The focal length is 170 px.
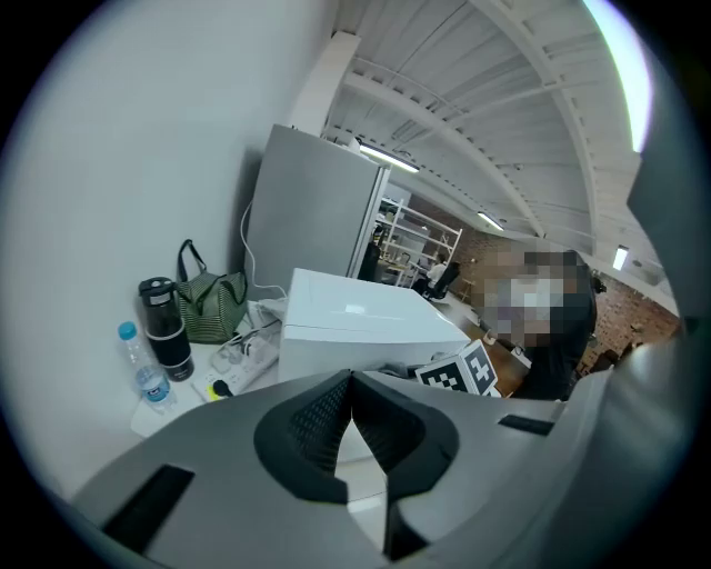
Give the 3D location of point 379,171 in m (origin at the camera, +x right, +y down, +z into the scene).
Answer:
(0.113, -0.527, 0.732)

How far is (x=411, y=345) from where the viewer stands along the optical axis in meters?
0.294

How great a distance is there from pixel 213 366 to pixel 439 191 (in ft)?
15.220

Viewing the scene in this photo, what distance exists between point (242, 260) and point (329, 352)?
2.809ft

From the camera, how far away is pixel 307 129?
1.022m

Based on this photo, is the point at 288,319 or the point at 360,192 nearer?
the point at 288,319

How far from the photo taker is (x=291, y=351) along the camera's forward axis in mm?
225

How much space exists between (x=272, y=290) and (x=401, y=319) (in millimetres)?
613

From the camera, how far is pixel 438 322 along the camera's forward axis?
0.401 m

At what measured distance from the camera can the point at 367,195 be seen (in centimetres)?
75.9

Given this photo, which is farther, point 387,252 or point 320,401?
point 387,252

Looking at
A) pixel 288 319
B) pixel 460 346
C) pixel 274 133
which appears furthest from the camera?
pixel 274 133

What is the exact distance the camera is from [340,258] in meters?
0.808

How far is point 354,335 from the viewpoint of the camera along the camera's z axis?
264 millimetres

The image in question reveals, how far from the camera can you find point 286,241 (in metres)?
0.695

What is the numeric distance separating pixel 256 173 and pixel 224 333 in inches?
31.31

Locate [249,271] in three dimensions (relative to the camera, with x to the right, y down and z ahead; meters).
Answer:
(-0.472, -0.035, 0.670)

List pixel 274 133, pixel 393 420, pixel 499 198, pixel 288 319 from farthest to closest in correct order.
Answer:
1. pixel 499 198
2. pixel 274 133
3. pixel 288 319
4. pixel 393 420

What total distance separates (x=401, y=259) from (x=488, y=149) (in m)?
2.495

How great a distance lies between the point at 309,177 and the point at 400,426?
0.806 metres

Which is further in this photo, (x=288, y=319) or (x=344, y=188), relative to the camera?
(x=344, y=188)

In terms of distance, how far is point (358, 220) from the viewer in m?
0.784

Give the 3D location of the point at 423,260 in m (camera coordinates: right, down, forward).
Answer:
(1.568, -0.441, 3.714)
